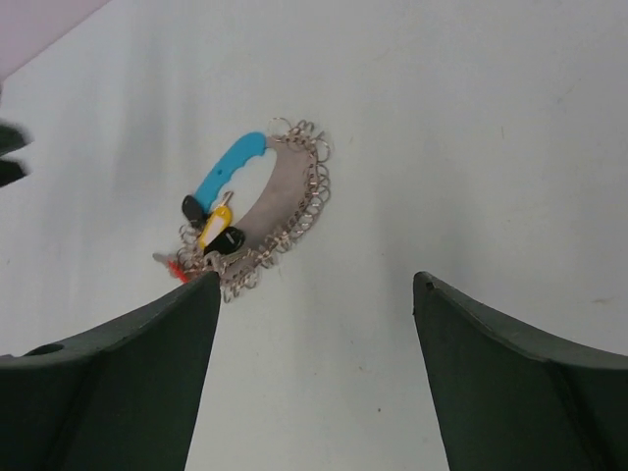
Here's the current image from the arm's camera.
Which lies at the greater depth: the spot at pixel (64, 450) or the spot at pixel (59, 31)?

the spot at pixel (59, 31)

Estimate the distance that separates the spot at pixel (447, 99) and the spot at pixel (333, 374). Report lengths in centimetres.

about 23.7 cm

The spot at pixel (400, 37) is how far from the camera in centimetres?

about 33.6 cm

